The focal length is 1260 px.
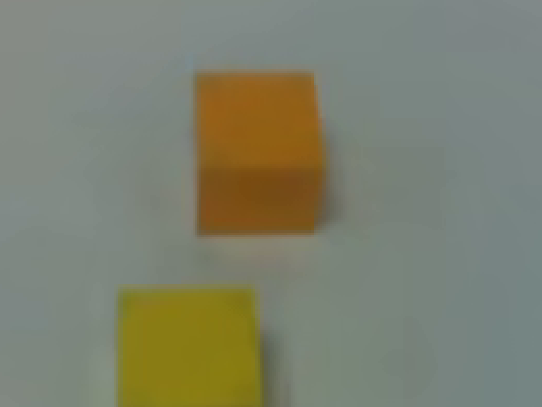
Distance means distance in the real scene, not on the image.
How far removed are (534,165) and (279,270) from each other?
109 mm

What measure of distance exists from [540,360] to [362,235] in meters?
0.07

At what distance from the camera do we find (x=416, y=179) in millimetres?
456

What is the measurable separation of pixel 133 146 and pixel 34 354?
9.1 cm

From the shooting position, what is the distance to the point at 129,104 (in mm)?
464

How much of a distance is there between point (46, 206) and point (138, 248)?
0.114 ft

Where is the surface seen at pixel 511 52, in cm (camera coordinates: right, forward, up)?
(9.5, 49.9, 5.9)

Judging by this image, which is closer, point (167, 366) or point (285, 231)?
point (167, 366)

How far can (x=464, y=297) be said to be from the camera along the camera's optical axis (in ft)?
1.40

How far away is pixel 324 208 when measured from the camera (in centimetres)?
44.4

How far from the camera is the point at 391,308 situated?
0.42 m

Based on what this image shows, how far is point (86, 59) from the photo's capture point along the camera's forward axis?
0.48m

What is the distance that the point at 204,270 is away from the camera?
423 millimetres

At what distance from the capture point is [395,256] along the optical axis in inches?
17.07

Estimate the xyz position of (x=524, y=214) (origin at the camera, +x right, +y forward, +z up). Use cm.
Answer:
(9.1, 45.0, -0.4)
